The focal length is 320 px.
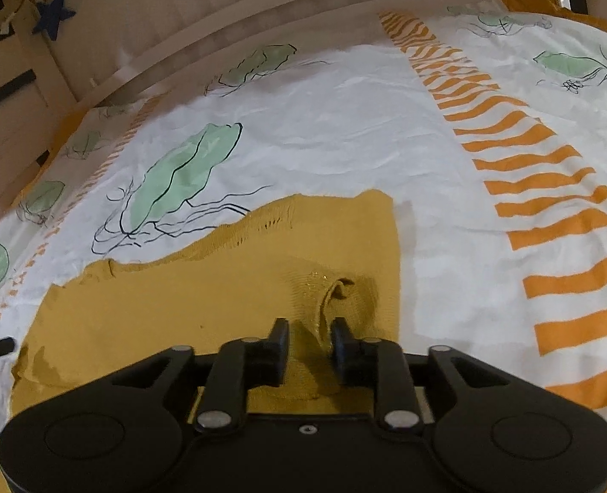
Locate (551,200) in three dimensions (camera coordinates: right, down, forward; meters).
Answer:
(0.161, -0.031, 0.159)

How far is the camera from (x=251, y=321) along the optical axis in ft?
0.523

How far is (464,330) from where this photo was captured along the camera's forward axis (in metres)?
0.132

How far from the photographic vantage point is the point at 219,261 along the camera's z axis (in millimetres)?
220

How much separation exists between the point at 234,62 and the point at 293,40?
0.206 m

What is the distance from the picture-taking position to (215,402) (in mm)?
62

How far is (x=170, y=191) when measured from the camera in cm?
40.5

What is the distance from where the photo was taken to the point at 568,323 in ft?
0.356

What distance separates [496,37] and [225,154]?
52.5 centimetres

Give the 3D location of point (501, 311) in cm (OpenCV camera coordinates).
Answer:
(9.6, 3.1, 13.0)

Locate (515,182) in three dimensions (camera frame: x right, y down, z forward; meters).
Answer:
(0.147, -0.046, 0.183)

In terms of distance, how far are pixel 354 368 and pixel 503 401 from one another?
48mm

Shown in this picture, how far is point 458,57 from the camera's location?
0.393 metres

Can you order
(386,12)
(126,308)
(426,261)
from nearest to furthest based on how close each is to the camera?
(426,261)
(126,308)
(386,12)

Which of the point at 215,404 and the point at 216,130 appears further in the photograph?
the point at 216,130

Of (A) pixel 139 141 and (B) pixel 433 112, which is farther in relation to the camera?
(A) pixel 139 141

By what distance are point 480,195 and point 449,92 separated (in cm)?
19.4

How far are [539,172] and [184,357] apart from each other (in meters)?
0.242

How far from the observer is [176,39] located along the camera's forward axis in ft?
2.974

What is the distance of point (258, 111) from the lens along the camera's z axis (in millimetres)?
483

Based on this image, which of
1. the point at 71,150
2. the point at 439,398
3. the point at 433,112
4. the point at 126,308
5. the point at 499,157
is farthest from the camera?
the point at 71,150

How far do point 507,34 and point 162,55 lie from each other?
110.5 centimetres
